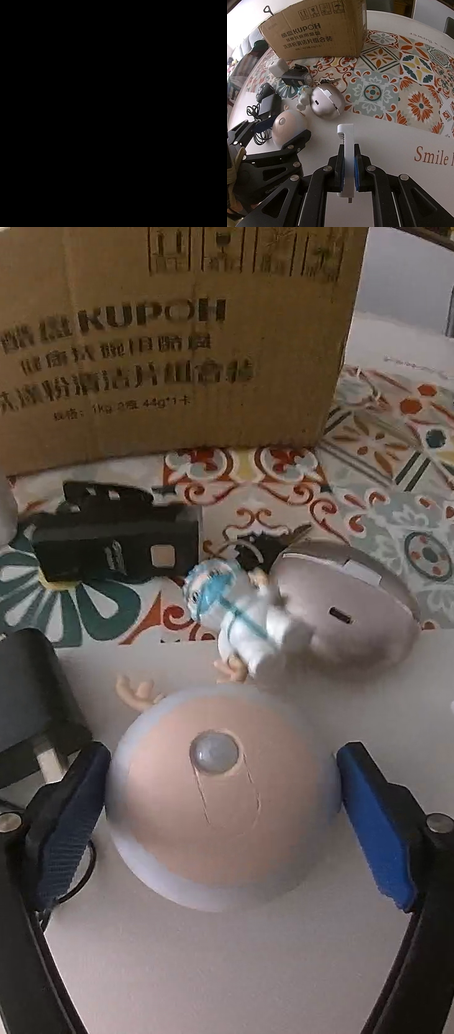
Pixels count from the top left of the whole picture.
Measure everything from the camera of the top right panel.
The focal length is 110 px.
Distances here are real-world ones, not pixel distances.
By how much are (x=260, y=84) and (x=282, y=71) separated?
0.375ft

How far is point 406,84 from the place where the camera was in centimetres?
17.0

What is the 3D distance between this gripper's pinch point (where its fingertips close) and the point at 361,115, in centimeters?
6.2

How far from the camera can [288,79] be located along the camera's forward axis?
20.0 centimetres

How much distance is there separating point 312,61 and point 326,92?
0.140 metres

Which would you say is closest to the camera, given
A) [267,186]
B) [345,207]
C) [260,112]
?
[267,186]

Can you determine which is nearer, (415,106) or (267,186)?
(267,186)

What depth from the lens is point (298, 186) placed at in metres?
0.054

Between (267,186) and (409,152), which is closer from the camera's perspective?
(267,186)

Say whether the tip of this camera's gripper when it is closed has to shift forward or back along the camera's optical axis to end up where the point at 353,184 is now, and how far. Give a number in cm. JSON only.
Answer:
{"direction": "back", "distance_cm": 4.6}

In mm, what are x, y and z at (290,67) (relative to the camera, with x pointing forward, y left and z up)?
(254, 140, 127)

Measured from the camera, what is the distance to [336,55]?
21.4cm

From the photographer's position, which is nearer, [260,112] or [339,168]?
[339,168]

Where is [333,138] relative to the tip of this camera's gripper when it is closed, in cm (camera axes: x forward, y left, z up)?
(3.6, 2.2, 0.7)

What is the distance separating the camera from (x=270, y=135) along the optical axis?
0.190 metres

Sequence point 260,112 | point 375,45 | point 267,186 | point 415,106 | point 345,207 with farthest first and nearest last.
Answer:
point 375,45, point 260,112, point 415,106, point 345,207, point 267,186

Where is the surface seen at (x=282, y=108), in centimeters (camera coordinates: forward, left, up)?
(20.6, 12.4, 1.2)

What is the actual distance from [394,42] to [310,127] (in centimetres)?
29.8

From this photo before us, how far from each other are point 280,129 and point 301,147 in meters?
0.052

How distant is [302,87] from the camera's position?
0.579 feet

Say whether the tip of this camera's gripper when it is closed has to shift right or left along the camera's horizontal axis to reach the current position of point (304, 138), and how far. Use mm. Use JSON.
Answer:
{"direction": "left", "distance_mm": 62}

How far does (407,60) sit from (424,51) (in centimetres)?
10.2

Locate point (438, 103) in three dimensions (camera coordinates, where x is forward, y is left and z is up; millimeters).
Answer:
(143, -186, 23)

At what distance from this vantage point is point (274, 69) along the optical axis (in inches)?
8.61

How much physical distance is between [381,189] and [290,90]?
0.240 m

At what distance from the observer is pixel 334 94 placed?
6.11 inches

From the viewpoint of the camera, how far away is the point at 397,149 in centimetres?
13.6
